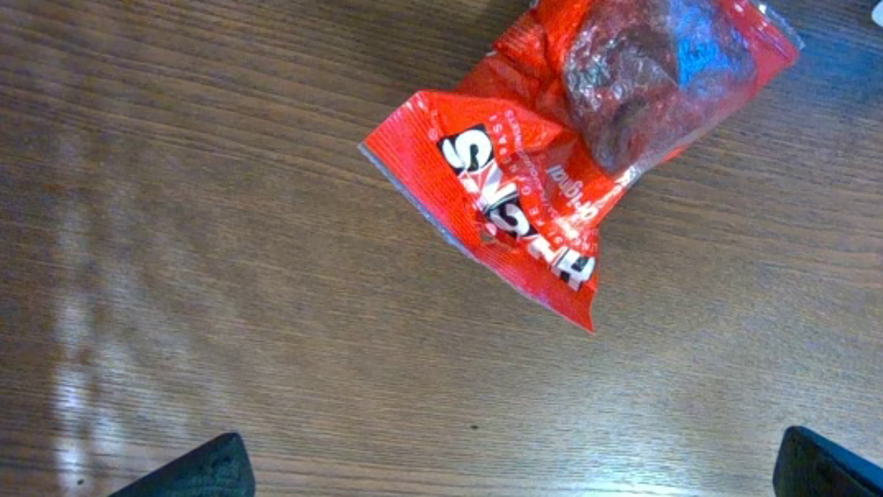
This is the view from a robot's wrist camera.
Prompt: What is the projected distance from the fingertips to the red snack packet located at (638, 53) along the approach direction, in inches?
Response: 5.5 in

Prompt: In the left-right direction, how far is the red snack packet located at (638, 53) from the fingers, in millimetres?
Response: 45 mm right

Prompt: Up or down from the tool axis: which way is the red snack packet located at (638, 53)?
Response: up

